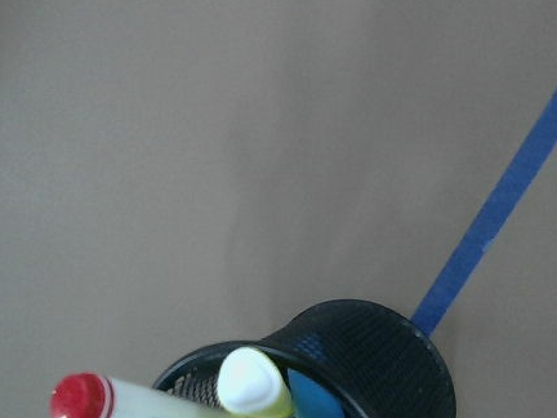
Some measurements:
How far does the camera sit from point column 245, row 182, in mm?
275mm
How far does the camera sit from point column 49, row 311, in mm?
328mm
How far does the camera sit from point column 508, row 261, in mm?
231mm
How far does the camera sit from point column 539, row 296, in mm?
227mm
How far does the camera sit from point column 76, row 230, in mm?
318mm
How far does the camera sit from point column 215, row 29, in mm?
279mm
